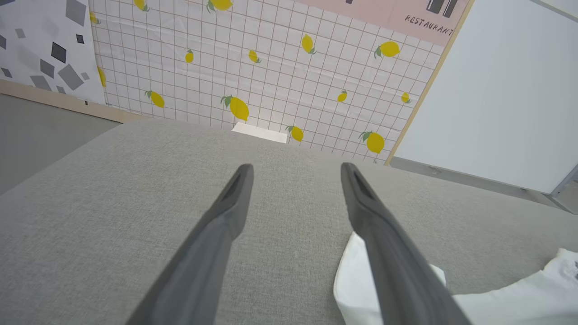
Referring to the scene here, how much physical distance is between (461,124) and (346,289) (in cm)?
119.9

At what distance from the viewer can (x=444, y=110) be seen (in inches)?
40.09

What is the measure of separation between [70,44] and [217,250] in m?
1.175

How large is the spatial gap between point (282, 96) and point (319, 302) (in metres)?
0.760

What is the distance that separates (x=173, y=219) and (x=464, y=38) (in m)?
1.184

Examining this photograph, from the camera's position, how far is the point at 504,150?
3.602 feet

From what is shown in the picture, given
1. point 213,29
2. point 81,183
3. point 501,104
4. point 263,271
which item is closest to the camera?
point 263,271

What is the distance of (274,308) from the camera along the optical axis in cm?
16.9

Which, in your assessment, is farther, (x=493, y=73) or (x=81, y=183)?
(x=493, y=73)

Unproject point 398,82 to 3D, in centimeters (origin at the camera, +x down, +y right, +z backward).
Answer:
(-26.4, 40.7, -79.9)

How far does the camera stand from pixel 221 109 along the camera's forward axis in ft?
2.939

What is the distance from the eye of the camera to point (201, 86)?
0.852 m

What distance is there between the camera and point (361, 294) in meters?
0.192

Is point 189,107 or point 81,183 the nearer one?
point 81,183

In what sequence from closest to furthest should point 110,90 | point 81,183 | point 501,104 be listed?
point 81,183 → point 110,90 → point 501,104

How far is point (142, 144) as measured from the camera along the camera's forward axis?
32.2 centimetres

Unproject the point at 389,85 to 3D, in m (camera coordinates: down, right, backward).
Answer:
(-0.255, 0.377, -0.806)

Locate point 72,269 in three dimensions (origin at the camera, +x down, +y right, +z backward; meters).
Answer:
(0.091, -0.169, -0.161)

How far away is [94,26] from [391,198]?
3.586ft

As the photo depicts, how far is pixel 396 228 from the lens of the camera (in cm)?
6.8

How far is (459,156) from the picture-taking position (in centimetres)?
113.5

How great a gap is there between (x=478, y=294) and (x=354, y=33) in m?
0.757

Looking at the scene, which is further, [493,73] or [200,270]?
[493,73]
